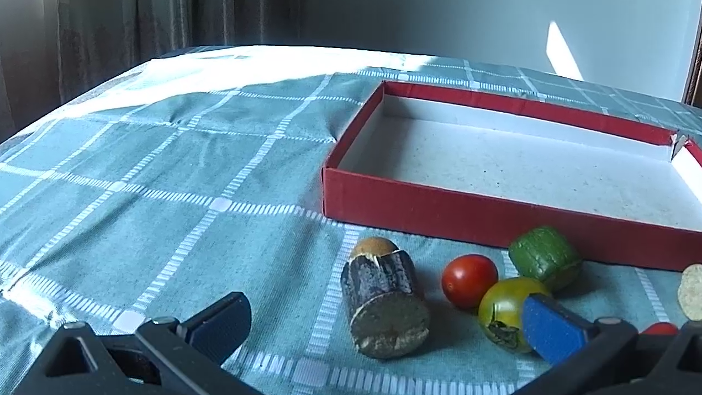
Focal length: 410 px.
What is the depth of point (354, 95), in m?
0.432
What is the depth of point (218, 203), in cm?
24.4
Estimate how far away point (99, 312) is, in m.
0.156
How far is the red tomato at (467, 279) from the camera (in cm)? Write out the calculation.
True size ≈ 2.6 cm
Edge pixels: (450, 301), (485, 256)
Apparent size = √((485 − 450)² + (301 − 256)²) = 57 px
Distance from the camera = focal length × true size ÷ apparent size = 410 × 2.6 ÷ 57 = 18.7 cm
